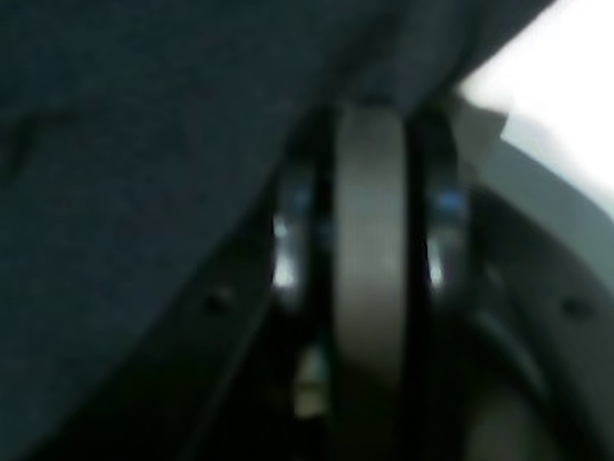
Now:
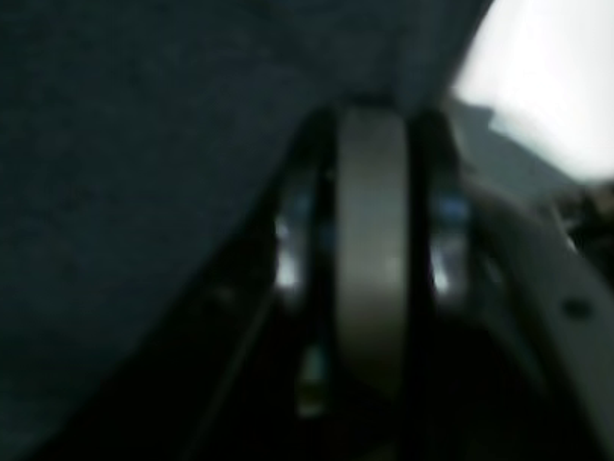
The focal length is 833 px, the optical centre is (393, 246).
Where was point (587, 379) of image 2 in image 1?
on the gripper
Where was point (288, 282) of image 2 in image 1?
on the gripper
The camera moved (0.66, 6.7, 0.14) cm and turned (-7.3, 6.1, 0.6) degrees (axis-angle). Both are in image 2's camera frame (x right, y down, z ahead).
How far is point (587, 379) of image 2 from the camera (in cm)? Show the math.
Match in image 1: it moves with the camera, so can't triangulate
Depth ≈ 7.2 cm
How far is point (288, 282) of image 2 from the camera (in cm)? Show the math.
Match in image 1: it moves with the camera, so can't triangulate
Depth ≈ 9.0 cm
